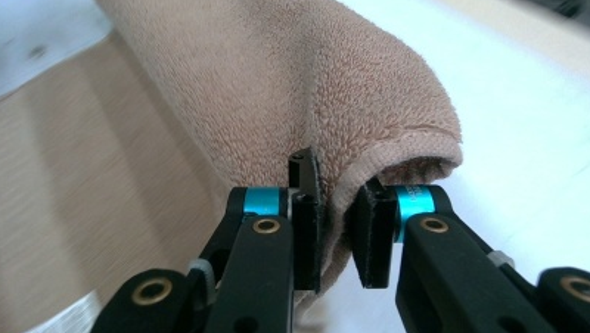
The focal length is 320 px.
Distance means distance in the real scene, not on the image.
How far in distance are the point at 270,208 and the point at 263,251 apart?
0.78 inches

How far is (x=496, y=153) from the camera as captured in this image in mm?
213

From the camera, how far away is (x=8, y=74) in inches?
12.97

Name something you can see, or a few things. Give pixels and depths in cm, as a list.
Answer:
- label (65, 321): 19.4 cm

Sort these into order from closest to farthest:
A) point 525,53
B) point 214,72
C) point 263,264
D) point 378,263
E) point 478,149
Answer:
1. point 263,264
2. point 378,263
3. point 214,72
4. point 478,149
5. point 525,53

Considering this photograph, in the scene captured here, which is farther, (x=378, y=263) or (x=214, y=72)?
(x=214, y=72)

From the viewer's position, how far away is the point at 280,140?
0.137 metres

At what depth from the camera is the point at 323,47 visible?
133mm

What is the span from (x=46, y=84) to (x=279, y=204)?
34.5 cm

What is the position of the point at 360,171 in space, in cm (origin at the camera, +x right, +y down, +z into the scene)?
(1.8, 0.1, 8.8)

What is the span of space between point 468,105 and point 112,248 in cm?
27.0

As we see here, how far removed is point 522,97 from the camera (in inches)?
9.14

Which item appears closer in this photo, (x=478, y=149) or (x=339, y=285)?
(x=339, y=285)

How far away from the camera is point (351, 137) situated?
0.308ft

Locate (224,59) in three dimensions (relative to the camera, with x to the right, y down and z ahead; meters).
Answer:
(-0.038, -0.058, 0.174)

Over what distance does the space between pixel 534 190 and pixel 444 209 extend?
0.536 feet

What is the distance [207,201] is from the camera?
222mm

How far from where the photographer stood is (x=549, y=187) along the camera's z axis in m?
0.197
